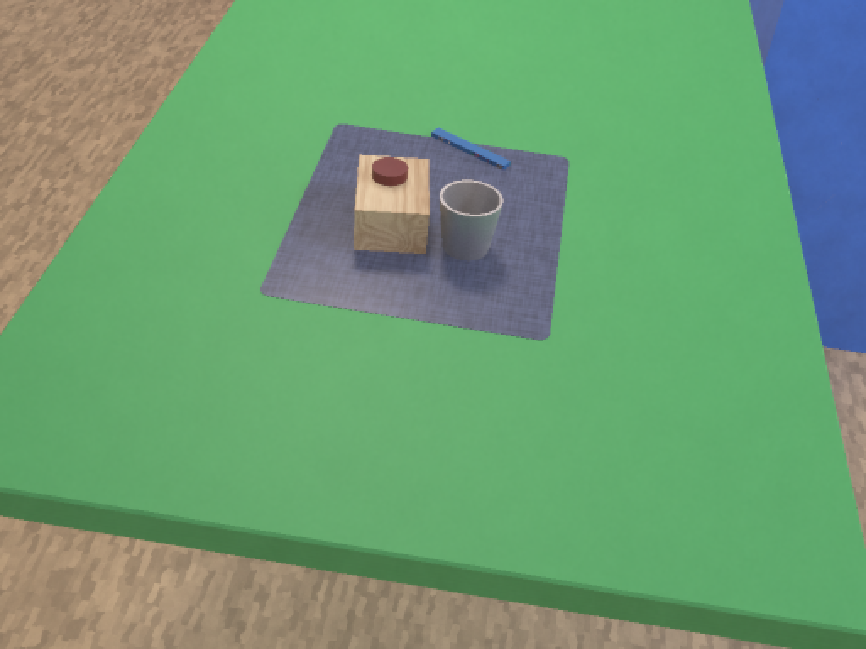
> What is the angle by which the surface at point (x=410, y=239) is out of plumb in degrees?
0
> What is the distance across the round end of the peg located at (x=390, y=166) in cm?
3.0
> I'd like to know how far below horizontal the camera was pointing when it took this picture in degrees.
41
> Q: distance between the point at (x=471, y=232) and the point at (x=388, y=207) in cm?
7.0
